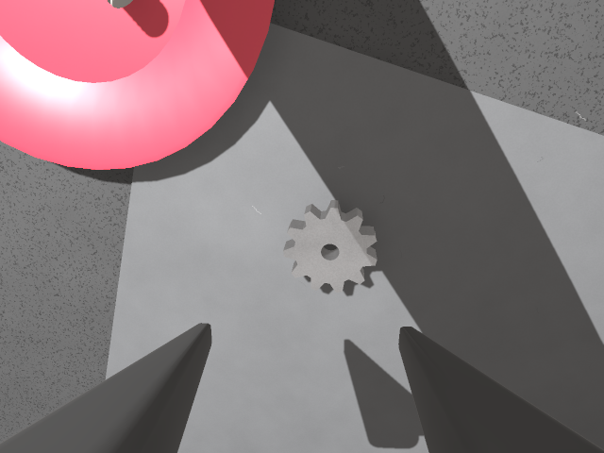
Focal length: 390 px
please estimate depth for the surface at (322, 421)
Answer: About 274 mm
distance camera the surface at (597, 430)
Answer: About 253 mm
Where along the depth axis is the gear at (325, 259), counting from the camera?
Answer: About 211 mm
